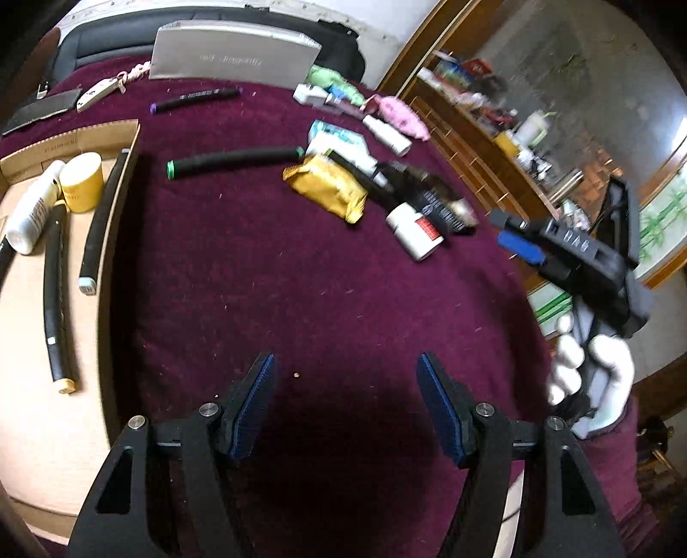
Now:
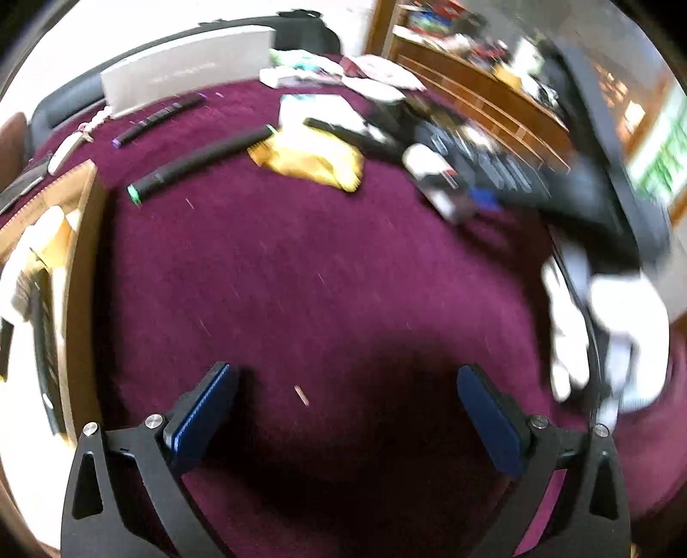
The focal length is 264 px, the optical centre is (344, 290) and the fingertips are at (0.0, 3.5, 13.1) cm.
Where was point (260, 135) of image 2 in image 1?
[290, 153]
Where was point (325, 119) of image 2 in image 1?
[344, 155]
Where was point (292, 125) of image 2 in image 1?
[317, 152]
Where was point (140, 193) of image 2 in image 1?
[176, 171]
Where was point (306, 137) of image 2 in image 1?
[329, 170]
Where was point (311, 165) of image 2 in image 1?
[327, 195]
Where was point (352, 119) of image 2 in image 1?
[365, 160]
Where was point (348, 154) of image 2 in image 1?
[357, 194]
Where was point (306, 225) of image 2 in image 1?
[314, 245]
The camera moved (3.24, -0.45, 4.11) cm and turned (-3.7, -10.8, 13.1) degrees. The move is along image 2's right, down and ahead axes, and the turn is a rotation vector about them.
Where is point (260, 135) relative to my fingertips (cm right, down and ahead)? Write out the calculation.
In image 1: (290, 153)
Lens distortion: large, but it mostly cancels out here
Without the rotation = (290, 153) rotated by (3.7, 10.8, -13.1) degrees = (308, 146)
Shift in x = 308 − 260 = 48 px
Pixels from centre = 308 − 344 = -36 px
Depth = (focal length × move right − pixels from centre × move ahead) ÷ shift = (264 × 3.24 − (-36) × 4.11) ÷ 48 = (855.36 − (-147.96)) ÷ 48 = 1003.32 ÷ 48 = 20.9 cm
Right of the camera ≈ -7.8 cm
Down from the camera ≈ -14.6 cm
From the fingertips = (right, down, depth) − fingertips = (-7.8, -14.6, 20.9) − (0.0, 3.5, 13.1) = (-7.8, -18.1, 7.8) cm
If I closed now, would that point be between the fingertips? no
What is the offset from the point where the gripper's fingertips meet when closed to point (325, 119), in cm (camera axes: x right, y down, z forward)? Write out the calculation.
In image 1: (344, 155)
Lens distortion: large, but it mostly cancels out here
Without the rotation = (344, 155) rotated by (3.7, 10.8, -13.1) degrees = (361, 130)
Shift in x = 361 − 325 = 36 px
Pixels from centre = 361 − 344 = 17 px
Depth = (focal length × move right − pixels from centre × move ahead) ÷ shift = (264 × 3.24 − 17 × 4.11) ÷ 36 = (855.36 − 69.87) ÷ 36 = 785.49 ÷ 36 = 21.8 cm
Right of the camera ≈ -1.8 cm
Down from the camera ≈ -16.6 cm
From the fingertips = (right, down, depth) − fingertips = (-1.8, -16.6, 21.8) − (0.0, 3.5, 13.1) = (-1.8, -20.1, 8.7) cm
If I closed now, would that point be between the fingertips? no
